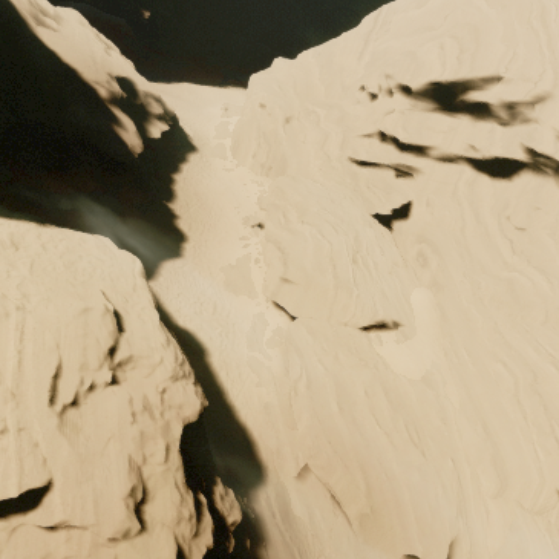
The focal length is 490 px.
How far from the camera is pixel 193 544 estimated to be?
18031mm

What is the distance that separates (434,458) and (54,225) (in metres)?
22.2

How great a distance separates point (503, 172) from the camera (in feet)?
110

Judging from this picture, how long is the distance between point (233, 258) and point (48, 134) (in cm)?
1371

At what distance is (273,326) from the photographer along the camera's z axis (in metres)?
30.9

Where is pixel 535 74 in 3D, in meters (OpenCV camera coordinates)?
(16.48, -13.24, 29.21)

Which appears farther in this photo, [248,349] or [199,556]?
[248,349]

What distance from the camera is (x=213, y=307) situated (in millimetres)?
31158

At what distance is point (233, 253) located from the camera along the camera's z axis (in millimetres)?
34878

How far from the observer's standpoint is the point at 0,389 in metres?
15.9

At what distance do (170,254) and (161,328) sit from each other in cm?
1255

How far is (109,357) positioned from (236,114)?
40.7 meters

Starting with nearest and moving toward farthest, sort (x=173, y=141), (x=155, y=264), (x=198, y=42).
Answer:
(x=155, y=264) → (x=173, y=141) → (x=198, y=42)

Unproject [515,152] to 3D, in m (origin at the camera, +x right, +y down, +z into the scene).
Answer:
(16.21, -8.76, 31.68)

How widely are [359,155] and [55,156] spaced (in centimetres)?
2135

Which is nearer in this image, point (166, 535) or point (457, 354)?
point (166, 535)

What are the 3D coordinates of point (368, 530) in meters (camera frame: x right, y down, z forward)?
(4.41, 12.07, 24.54)

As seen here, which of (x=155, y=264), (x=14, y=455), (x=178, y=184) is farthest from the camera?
(x=178, y=184)

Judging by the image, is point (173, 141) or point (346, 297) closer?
point (346, 297)

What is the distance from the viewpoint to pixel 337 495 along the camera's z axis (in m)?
25.8

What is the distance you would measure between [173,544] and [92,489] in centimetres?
339

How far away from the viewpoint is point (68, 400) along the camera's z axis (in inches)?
669

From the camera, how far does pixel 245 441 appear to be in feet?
86.3
